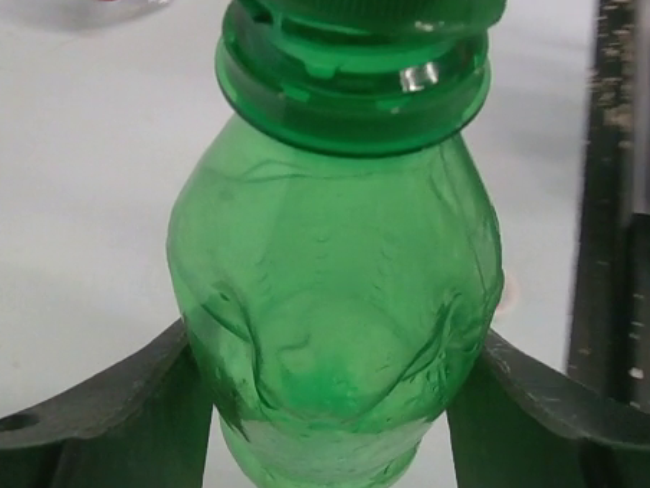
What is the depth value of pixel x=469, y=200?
91 millimetres.
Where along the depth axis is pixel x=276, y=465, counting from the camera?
120 millimetres.
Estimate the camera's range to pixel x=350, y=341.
87 millimetres.
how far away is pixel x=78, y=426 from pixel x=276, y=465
55 millimetres.
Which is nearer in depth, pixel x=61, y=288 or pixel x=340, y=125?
Pixel x=340, y=125.
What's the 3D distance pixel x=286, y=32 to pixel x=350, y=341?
46 millimetres.
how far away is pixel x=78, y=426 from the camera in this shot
75 millimetres.
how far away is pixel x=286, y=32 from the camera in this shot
64 millimetres.
